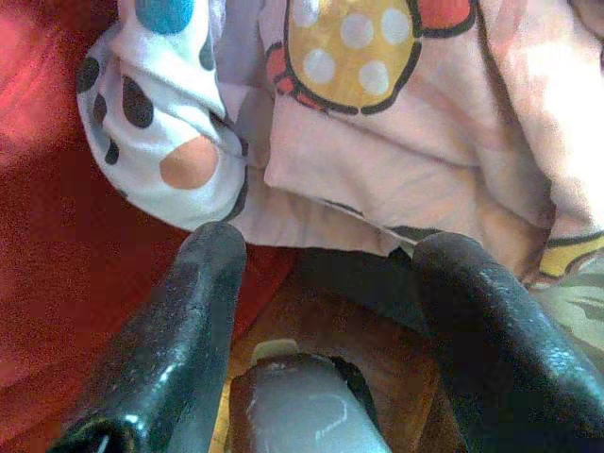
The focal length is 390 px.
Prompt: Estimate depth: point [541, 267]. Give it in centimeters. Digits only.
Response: 18

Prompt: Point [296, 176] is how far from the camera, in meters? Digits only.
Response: 0.19

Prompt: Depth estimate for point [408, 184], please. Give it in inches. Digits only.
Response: 7

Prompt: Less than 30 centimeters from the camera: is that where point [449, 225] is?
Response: yes

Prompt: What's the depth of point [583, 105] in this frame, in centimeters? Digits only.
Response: 14

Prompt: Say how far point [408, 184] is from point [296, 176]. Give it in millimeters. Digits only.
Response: 55

